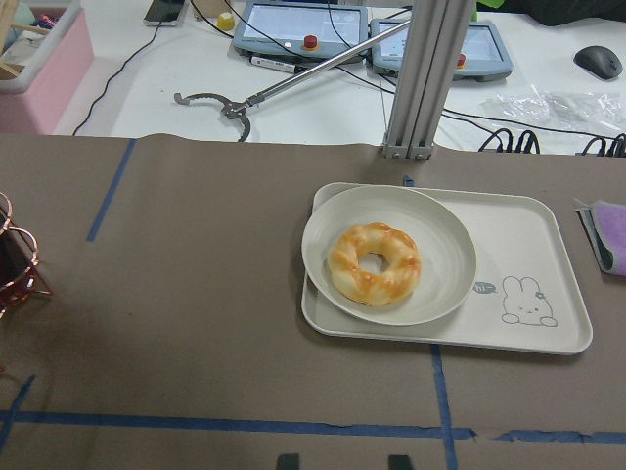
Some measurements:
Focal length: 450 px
**Question:** Camera-to-surface at column 348, row 397 range, in cm? Round it. Don't use digits.
**Answer:** forty-four centimetres

**Question:** How far is the surface at column 108, row 281 from where the picture was taken, in cm? Round it. Don't use digits.
**Answer:** fifty-one centimetres

**Question:** Straight-line distance, the surface at column 279, row 299 to the surface at column 561, row 52, in cm? Round it. Don't use digits.
**Answer:** ninety-nine centimetres

**Question:** How much distance separates the camera from the surface at column 279, row 299, in cm? Round it. Don't use digits.
**Answer:** fifty centimetres

**Question:** How far away does the surface at column 479, row 207 sit from the point where this was shot, in cm? Round it. Don't use digits.
**Answer:** sixty centimetres

**Question:** Taking depth into account, what's the distance between the surface at column 108, row 281 and the surface at column 348, row 397, in cm? Round it. Don't use digits.
**Answer:** twenty-nine centimetres

